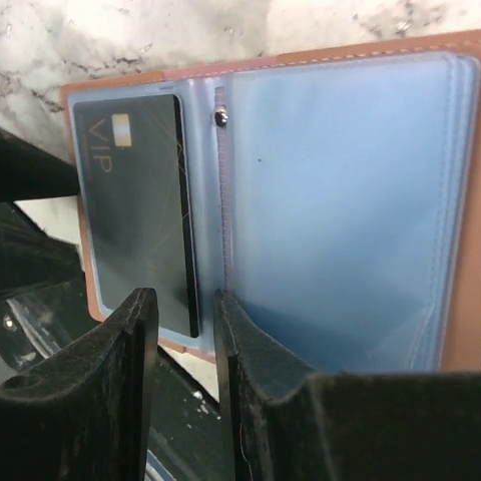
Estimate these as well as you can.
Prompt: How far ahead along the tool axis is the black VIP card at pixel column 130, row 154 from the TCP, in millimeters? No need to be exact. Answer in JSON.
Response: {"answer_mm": 39}

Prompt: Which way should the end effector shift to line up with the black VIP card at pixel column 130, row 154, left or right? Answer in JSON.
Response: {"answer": "left"}

